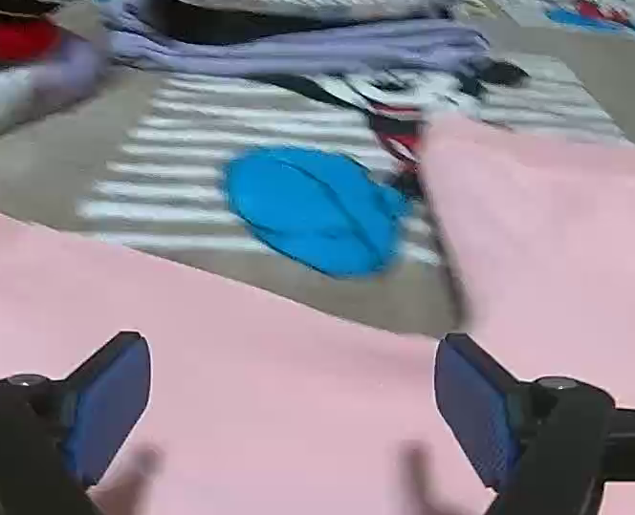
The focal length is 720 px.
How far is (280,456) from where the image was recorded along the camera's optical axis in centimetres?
19.0

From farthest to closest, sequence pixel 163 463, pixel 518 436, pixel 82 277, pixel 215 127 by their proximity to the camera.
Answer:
pixel 215 127, pixel 82 277, pixel 163 463, pixel 518 436

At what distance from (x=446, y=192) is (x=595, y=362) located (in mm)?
112

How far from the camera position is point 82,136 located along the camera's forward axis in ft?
1.194

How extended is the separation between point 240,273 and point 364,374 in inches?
2.90

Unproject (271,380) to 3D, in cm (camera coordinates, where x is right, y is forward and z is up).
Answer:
(-1.4, 21.2, -3.7)

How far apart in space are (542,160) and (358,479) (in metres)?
0.230

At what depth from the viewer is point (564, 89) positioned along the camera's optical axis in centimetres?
49.2

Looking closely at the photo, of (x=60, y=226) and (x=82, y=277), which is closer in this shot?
(x=82, y=277)

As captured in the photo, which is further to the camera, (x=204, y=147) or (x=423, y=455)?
(x=204, y=147)

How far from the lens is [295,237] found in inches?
11.54

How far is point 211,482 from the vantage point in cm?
18.1

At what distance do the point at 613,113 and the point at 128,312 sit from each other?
376mm

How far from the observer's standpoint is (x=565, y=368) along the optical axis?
22.1cm

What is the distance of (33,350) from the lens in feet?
0.686

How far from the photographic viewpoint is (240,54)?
47.1 centimetres

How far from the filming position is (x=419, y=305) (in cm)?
25.9

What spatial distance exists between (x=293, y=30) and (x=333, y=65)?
0.042 meters

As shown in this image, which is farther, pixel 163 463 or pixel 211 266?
pixel 211 266

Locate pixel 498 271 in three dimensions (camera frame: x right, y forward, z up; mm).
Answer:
(68, 262, -6)

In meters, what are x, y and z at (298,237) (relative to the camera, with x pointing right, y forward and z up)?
(-0.008, 0.293, 0.008)

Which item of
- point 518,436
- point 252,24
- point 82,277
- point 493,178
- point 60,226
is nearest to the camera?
point 518,436

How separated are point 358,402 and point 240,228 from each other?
111mm
